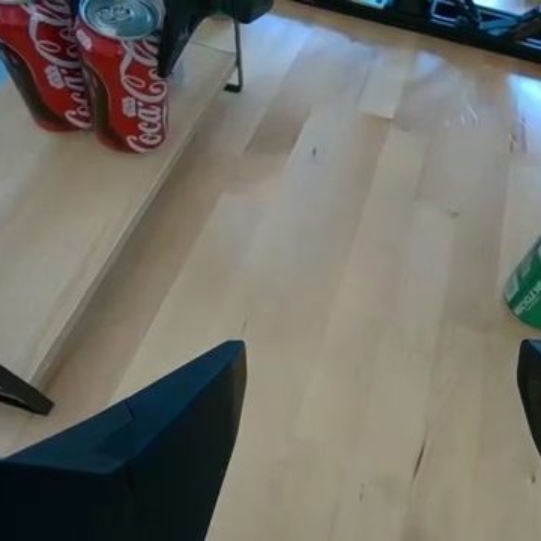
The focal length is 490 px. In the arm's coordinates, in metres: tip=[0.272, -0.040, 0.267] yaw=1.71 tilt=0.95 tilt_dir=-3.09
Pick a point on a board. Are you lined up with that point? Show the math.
Board: pixel (42, 254)
Going straight down, the gripper lands at: (297, 523)
Gap right in the image ≈ -0.212 m
Gap up in the image ≈ 0.181 m
Image right, in the arm's axes = (cos(yaw), sin(yaw)) = (cos(1.71), sin(1.71)) = (-0.139, 0.990)
Image up, in the arm's axes = (-sin(yaw), cos(yaw)) = (-0.990, -0.139)
Move = gap right * image right + gap up * image up = -0.212 * (-0.139, 0.990) + 0.181 * (-0.990, -0.139) = (-0.150, -0.235) m
Target = tip + move = (0.272, -0.040) + (-0.150, -0.235) = (0.122, -0.275) m
Length of the move = sqrt((-0.150)^2 + (-0.235)^2) = 0.279 m
Lined up (within 0.02 m)? 0.279 >= 0.02, so no
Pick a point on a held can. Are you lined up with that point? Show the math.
Held can: pixel (125, 77)
Going straight down, the gripper lands at: (297, 523)
Gap right in the image ≈ -0.151 m
Gap up in the image ≈ 0.283 m
Image right, in the arm's axes = (cos(yaw), sin(yaw)) = (cos(1.71), sin(1.71)) = (-0.139, 0.990)
Image up, in the arm's axes = (-sin(yaw), cos(yaw)) = (-0.990, -0.139)
Move = gap right * image right + gap up * image up = -0.151 * (-0.139, 0.990) + 0.283 * (-0.990, -0.139) = (-0.259, -0.189) m
Target = tip + move = (0.272, -0.040) + (-0.259, -0.189) = (0.013, -0.229) m
Length of the move = sqrt((-0.259)^2 + (-0.189)^2) = 0.321 m
Lined up (within 0.02 m)? 0.321 >= 0.02, so no
